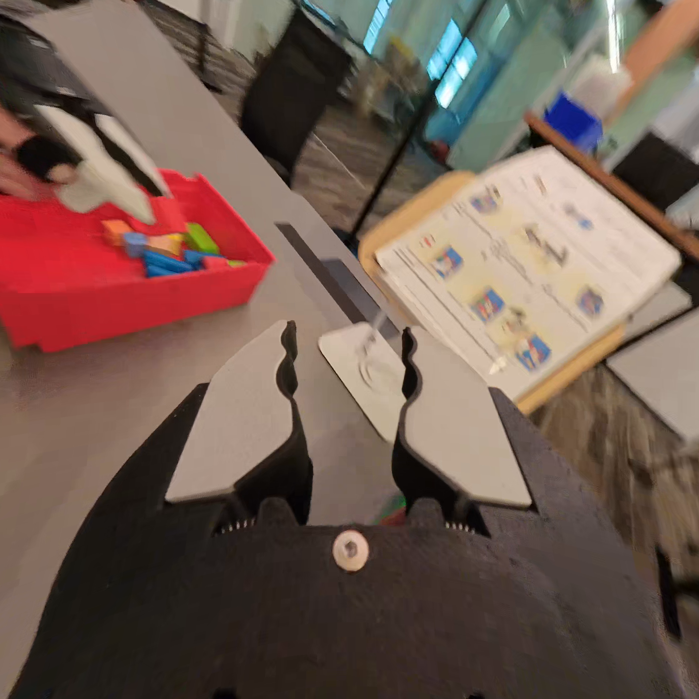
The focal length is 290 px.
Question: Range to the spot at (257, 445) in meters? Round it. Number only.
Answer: 0.07

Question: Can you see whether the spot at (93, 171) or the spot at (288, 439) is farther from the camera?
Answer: spot at (93, 171)

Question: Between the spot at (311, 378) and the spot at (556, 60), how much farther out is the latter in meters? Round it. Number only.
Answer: 3.30

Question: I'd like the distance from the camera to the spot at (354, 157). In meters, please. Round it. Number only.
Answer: 3.87

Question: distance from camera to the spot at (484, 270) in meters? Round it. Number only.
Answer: 0.43

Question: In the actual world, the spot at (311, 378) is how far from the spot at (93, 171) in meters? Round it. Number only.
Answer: 0.34

